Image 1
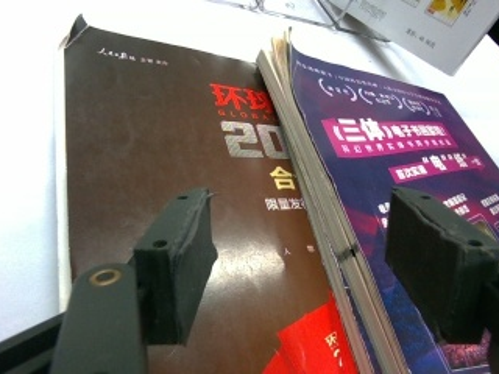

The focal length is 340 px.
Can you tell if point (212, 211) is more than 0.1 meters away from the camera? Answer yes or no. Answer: Yes
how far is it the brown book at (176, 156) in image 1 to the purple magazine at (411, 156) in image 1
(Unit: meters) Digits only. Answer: 0.134
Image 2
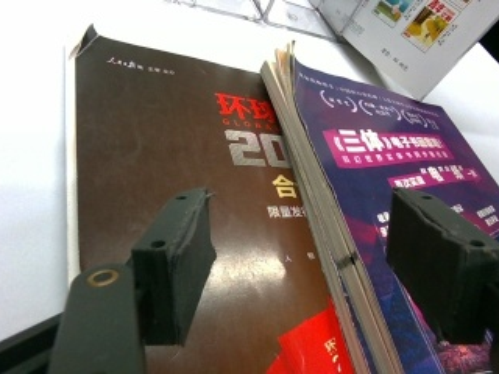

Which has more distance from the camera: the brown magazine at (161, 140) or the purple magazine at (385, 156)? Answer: purple magazine
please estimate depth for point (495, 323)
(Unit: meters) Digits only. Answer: 0.065
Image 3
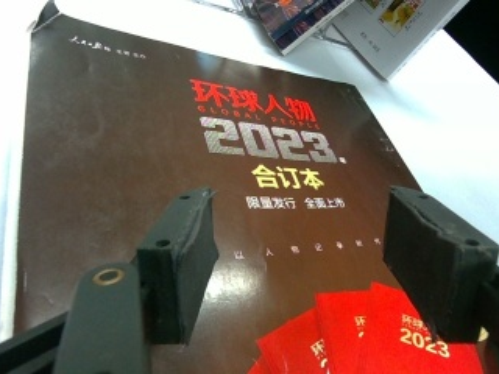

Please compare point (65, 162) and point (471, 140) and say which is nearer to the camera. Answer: point (65, 162)
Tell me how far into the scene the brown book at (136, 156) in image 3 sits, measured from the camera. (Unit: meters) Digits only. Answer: 0.135
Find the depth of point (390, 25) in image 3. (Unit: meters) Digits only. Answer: 0.289
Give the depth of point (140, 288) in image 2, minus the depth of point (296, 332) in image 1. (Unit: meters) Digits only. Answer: -0.058
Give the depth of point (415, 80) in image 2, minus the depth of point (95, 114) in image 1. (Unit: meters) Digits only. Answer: 0.137
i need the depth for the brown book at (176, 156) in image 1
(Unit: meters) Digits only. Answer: 0.150
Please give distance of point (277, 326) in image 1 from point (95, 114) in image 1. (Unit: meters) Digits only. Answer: 0.112
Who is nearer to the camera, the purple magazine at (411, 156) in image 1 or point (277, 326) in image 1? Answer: point (277, 326) in image 1
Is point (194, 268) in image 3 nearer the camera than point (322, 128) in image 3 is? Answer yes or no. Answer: Yes
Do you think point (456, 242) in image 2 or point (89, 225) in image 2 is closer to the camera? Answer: point (456, 242) in image 2
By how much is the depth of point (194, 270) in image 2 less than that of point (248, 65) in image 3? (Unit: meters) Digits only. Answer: 0.135
